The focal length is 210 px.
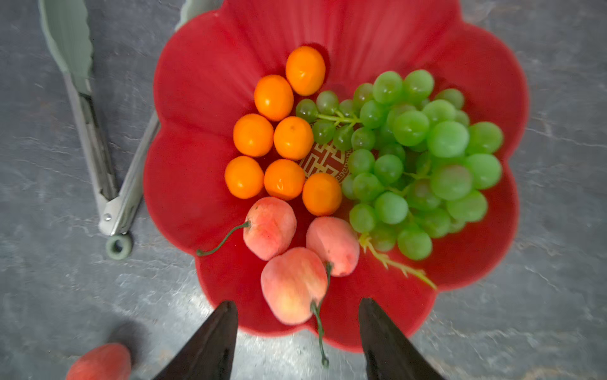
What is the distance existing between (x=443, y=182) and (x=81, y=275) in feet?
1.033

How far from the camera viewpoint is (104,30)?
0.210 meters

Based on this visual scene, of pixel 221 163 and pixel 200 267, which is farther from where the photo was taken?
pixel 221 163

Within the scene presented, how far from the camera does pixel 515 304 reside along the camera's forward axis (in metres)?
0.178

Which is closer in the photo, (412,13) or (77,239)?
(412,13)

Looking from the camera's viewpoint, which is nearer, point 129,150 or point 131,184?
point 131,184

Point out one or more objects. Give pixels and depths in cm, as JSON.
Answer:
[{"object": "tangerines", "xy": [292, 138], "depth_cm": 16.3}, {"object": "peach", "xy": [290, 286], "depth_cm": 12.7}, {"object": "bowl", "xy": [204, 82], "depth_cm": 16.6}, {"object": "grapes", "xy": [426, 148], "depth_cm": 12.7}]

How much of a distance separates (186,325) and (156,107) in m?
0.179

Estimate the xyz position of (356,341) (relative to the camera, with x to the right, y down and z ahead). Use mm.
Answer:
(39, 93, 139)

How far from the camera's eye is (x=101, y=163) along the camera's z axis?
193mm

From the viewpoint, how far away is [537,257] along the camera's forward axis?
7.00 inches

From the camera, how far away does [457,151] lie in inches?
4.40

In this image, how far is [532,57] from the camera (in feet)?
0.593

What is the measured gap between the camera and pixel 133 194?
0.190 meters

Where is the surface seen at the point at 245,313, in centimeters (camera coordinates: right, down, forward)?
(-3.5, 8.0, 14.6)

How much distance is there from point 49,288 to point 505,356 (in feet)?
1.386

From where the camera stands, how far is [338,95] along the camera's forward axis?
18.8 cm

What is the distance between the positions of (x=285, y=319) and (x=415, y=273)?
0.296ft
